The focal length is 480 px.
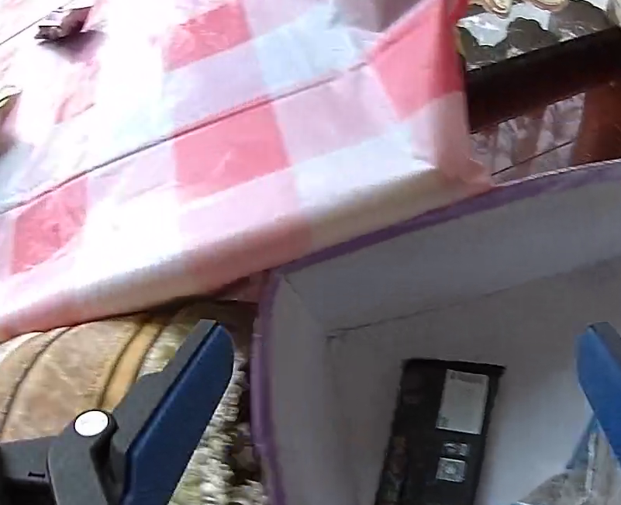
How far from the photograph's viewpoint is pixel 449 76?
0.204 meters

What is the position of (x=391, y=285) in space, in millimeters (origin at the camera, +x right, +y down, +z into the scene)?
(46, 19, 269)

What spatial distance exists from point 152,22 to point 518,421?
0.369m

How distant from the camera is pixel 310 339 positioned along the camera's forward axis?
277mm

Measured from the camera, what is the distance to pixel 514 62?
3.078 ft

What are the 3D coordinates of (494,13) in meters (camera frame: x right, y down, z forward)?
(0.400, -0.537, 0.919)

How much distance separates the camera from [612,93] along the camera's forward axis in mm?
962

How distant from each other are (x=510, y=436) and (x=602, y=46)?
1.063m

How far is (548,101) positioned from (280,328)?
1.037 meters

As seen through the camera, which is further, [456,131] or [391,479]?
[391,479]

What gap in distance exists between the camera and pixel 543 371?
0.895 ft

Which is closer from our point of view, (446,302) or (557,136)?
(446,302)

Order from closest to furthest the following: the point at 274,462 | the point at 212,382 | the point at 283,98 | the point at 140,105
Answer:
the point at 212,382, the point at 274,462, the point at 283,98, the point at 140,105

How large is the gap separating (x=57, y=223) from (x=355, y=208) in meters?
0.162

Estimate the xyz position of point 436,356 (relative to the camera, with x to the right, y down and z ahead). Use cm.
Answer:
(7.9, 6.8, 29.5)

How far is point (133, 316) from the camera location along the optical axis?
206 millimetres

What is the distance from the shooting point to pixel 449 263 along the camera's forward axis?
26.0 centimetres

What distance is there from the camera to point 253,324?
218mm

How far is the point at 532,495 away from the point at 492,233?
0.491 feet

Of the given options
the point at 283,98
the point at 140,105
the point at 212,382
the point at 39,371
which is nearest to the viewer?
the point at 212,382

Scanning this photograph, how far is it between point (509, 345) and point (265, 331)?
0.546ft

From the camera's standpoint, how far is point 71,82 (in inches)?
11.80

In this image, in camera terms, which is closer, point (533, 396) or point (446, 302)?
point (533, 396)
